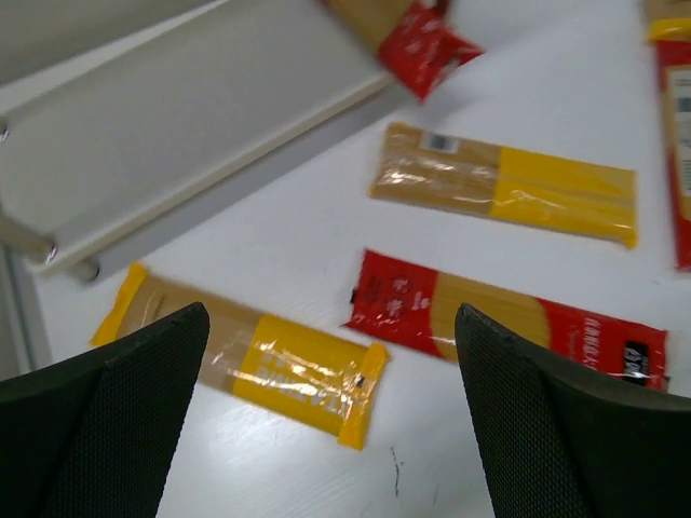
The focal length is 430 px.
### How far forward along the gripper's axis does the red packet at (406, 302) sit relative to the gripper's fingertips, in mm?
Looks like 147 mm.

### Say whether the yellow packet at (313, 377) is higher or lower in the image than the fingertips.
The yellow packet at (313, 377) is lower in the image.

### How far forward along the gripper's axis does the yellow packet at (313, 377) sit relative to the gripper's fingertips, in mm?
Looks like 83 mm.

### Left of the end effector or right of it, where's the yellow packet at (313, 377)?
Looks like left.

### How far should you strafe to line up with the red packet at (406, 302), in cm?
It's 6.3 cm to the right.

